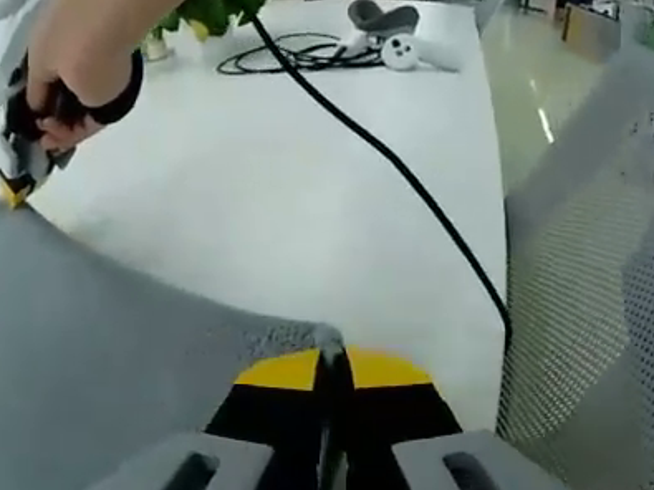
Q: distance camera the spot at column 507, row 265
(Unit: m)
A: The camera is 0.227 meters from the spot at column 507, row 265.
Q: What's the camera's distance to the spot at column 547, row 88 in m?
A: The spot at column 547, row 88 sits about 2.396 meters away.
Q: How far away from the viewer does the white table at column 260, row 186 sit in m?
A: That's 0.294 meters.
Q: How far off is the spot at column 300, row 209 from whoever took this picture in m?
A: Looks like 0.270 meters.
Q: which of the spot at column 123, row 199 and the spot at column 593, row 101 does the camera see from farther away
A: the spot at column 123, row 199
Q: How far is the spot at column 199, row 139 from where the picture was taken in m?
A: It's 0.359 meters away.
